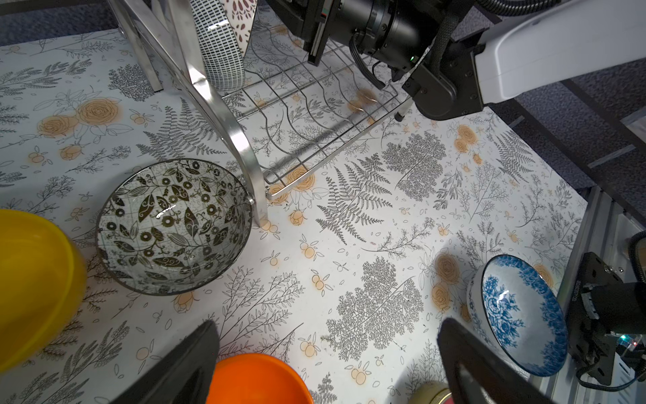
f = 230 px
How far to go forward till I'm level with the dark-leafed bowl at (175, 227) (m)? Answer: 0.141
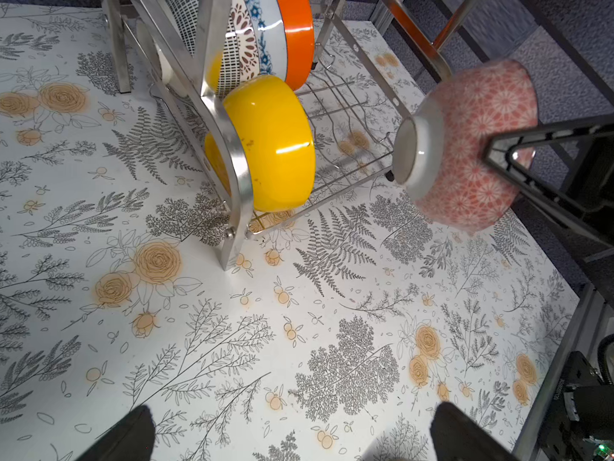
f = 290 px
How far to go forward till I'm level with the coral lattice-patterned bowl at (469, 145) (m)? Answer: 0.125
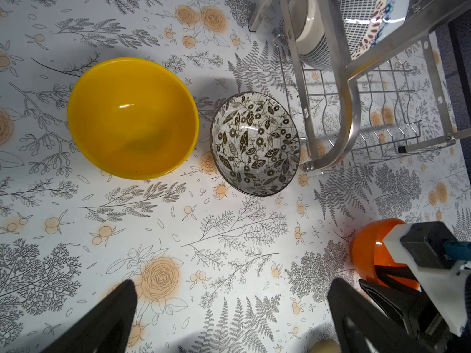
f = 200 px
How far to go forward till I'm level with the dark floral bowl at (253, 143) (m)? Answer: 0.210
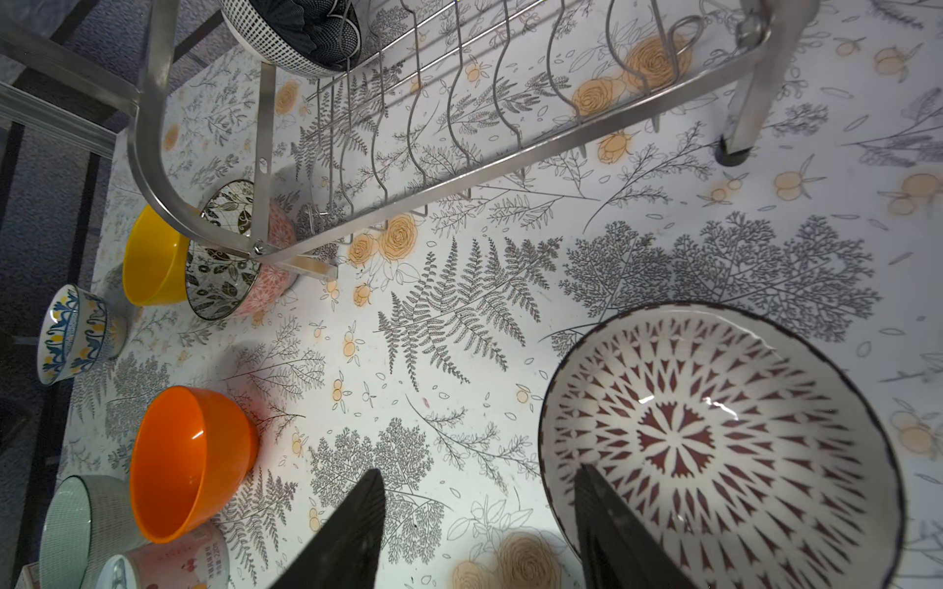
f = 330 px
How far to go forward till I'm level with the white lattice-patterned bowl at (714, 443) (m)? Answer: 0.052
